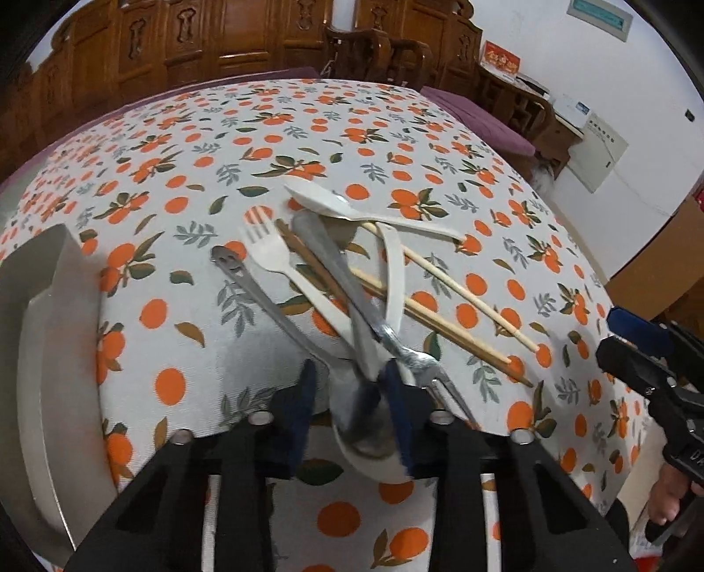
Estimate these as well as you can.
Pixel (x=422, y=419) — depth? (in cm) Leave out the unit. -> 7.9
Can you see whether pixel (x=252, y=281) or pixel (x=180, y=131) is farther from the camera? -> pixel (x=180, y=131)
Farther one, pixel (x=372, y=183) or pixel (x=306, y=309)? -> pixel (x=372, y=183)
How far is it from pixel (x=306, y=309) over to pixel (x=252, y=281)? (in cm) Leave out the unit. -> 3.9
